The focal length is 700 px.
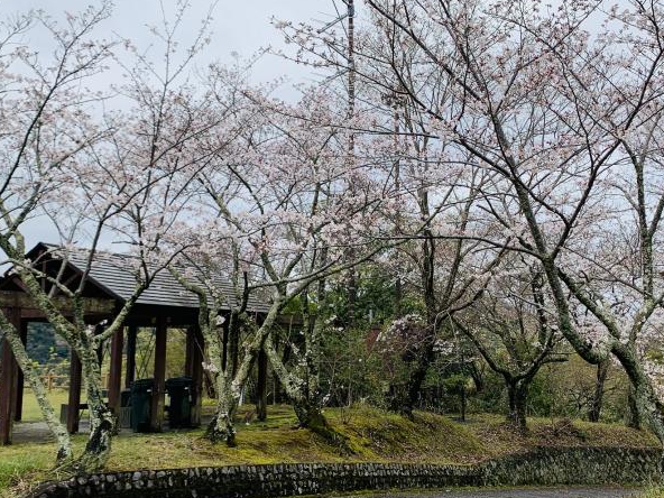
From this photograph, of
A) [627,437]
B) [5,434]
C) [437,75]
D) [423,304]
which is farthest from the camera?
[627,437]

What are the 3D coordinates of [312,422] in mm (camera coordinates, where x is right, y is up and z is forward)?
(-325, -2882, 11732)

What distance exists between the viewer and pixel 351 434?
12489 mm

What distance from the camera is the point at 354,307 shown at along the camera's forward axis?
16.1m

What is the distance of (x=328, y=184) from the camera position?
488 inches

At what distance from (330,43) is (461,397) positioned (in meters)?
11.9

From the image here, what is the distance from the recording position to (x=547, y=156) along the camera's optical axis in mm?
8804

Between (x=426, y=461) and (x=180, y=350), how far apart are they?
9.50 m

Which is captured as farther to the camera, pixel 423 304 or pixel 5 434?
pixel 423 304

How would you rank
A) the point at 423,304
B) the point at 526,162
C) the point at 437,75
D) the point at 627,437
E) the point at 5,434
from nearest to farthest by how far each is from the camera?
the point at 526,162, the point at 5,434, the point at 437,75, the point at 423,304, the point at 627,437

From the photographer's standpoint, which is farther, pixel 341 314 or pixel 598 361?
pixel 341 314

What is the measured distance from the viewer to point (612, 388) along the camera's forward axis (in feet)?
65.7

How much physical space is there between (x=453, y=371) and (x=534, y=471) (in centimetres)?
363

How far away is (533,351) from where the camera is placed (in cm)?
1694

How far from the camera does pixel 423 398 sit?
17554mm

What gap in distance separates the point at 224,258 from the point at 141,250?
3.37m

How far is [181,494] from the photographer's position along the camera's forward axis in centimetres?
834

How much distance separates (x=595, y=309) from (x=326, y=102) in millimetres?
6562

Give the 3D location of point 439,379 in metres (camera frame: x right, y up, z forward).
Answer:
(2.59, -3.15, 16.95)

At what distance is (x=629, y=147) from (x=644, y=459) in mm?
11978

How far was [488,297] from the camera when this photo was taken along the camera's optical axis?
673 inches

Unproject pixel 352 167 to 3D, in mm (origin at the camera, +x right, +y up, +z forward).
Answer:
(313, 1225, 10533)

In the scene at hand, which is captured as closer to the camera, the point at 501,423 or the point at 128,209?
the point at 128,209
